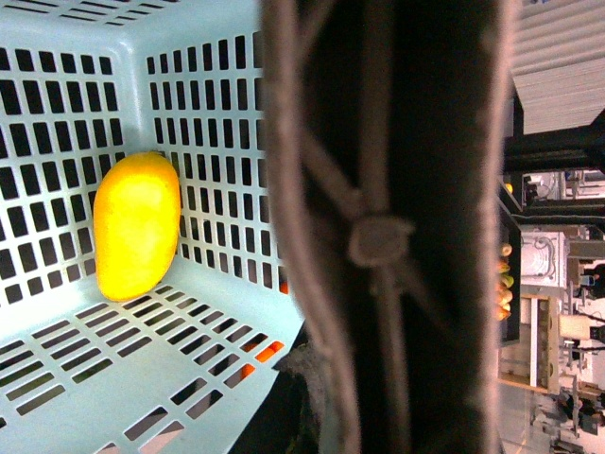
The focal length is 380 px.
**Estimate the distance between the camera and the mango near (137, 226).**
around 28.3 cm

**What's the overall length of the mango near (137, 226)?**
around 11.7 cm

